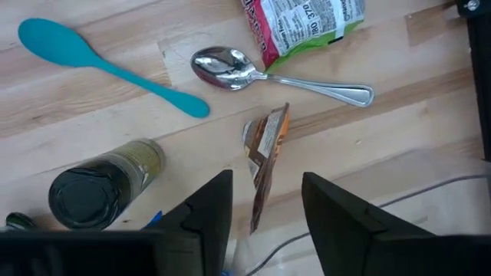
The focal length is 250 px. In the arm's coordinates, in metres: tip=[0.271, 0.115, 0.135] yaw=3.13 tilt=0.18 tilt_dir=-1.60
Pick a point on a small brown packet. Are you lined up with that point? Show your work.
Small brown packet: pixel (265, 130)
Going straight down, the gripper lands at: (258, 139)
Error right in the picture ≈ 0.005 m
Error up in the picture ≈ 0.008 m
Picture right, in the arm's axes = (cos(yaw), sin(yaw)) = (cos(3.13), sin(3.13)) = (-1.000, 0.012)
Picture up, in the arm's axes = (-sin(yaw), cos(yaw)) = (-0.012, -1.000)
Move = error right * picture right + error up * picture up = 0.005 * (-1.000, 0.012) + 0.008 * (-0.012, -1.000) = (-0.005, -0.008) m
Goal = tip + move = (0.271, 0.115) + (-0.005, -0.008) = (0.266, 0.107) m
Length of the move = sqrt((-0.005)^2 + (-0.008)^2) = 0.009 m
Lined up (within 0.02 m)? 0.009 < 0.02, so yes
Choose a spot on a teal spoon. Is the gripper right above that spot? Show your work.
Teal spoon: pixel (54, 42)
Going straight down, the gripper lands at: (258, 139)
Error right in the picture ≈ -0.188 m
Error up in the picture ≈ 0.085 m
Picture right, in the arm's axes = (cos(yaw), sin(yaw)) = (cos(3.13), sin(3.13)) = (-1.000, 0.012)
Picture up, in the arm's axes = (-sin(yaw), cos(yaw)) = (-0.012, -1.000)
Move = error right * picture right + error up * picture up = -0.188 * (-1.000, 0.012) + 0.085 * (-0.012, -1.000) = (0.187, -0.087) m
Goal = tip + move = (0.271, 0.115) + (0.187, -0.087) = (0.458, 0.028) m
Length of the move = sqrt(0.187^2 + (-0.087)^2) = 0.206 m
Lined up (within 0.02 m)? 0.206 >= 0.02, so no
